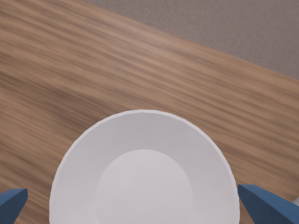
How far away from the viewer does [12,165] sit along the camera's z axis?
23.3 centimetres

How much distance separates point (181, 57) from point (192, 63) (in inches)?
0.58

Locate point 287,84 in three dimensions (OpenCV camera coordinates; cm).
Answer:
(14.8, -2.9, 25.6)

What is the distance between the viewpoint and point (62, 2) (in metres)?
0.288

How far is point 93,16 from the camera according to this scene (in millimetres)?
283

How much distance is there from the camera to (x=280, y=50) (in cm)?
124.3

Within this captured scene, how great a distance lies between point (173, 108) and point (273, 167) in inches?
4.43

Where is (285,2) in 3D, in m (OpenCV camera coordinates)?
(0.756, -0.607, 1.325)

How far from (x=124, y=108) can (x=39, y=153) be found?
0.322 feet

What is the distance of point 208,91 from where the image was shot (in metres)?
0.254

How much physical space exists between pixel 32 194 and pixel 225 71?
0.237 metres

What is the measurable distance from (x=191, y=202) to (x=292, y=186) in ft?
0.319

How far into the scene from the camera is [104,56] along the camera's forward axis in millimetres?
267

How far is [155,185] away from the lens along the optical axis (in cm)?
22.4

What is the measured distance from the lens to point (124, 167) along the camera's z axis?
228 mm

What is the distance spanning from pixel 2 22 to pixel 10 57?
2.04 inches

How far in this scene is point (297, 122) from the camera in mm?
244

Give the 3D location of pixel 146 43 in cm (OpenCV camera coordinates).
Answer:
(-0.3, -8.0, 27.1)
